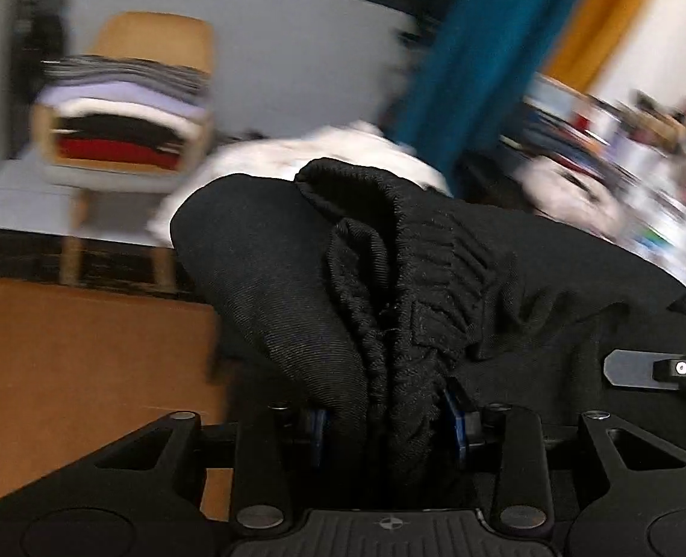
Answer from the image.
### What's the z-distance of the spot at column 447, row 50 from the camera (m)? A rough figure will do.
It's 1.03m away.

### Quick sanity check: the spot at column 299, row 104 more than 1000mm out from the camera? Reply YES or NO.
YES

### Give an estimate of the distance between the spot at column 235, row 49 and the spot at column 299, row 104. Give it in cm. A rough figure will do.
Somewhere around 50cm.

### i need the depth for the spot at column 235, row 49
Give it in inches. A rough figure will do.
About 86in.

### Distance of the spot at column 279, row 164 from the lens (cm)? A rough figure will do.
I'd say 86cm.

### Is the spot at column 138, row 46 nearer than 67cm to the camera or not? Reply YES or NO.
NO

